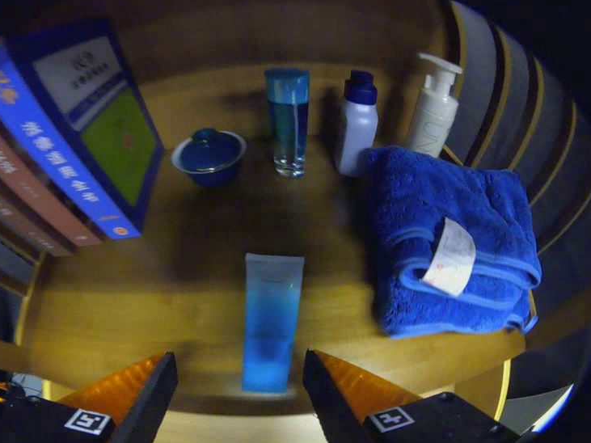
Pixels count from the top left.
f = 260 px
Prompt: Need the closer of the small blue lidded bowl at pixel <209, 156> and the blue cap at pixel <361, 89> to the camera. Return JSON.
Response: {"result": "blue cap"}

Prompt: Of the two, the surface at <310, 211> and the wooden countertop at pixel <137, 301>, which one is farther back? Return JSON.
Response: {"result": "surface at <310, 211>"}

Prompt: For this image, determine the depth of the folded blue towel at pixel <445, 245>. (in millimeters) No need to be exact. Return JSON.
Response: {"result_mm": 156}

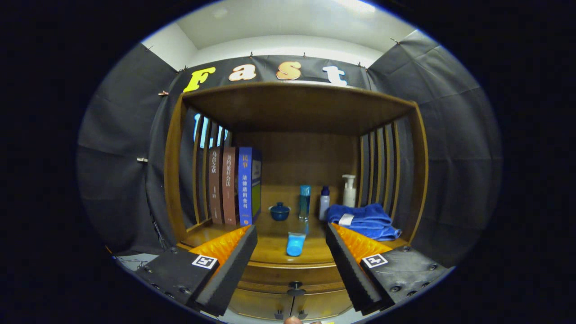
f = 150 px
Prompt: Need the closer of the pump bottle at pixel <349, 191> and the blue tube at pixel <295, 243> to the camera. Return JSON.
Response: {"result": "blue tube"}

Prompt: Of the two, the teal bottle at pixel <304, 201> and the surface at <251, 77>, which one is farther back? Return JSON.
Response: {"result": "surface at <251, 77>"}

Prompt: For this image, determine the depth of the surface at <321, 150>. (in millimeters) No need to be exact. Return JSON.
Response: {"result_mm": 575}

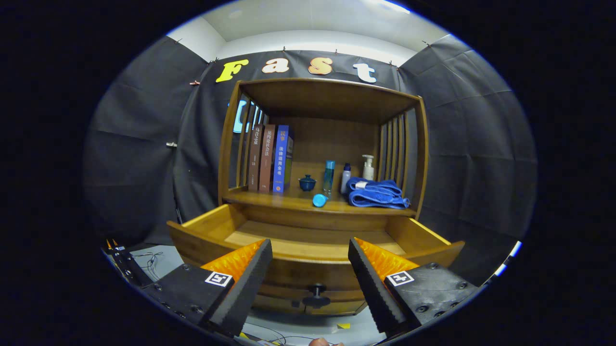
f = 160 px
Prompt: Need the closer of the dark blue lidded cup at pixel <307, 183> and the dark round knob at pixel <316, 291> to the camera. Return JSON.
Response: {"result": "dark round knob"}

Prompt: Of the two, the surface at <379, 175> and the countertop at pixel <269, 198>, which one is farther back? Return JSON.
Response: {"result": "surface at <379, 175>"}

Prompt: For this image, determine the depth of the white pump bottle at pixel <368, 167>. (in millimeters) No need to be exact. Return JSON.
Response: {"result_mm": 607}

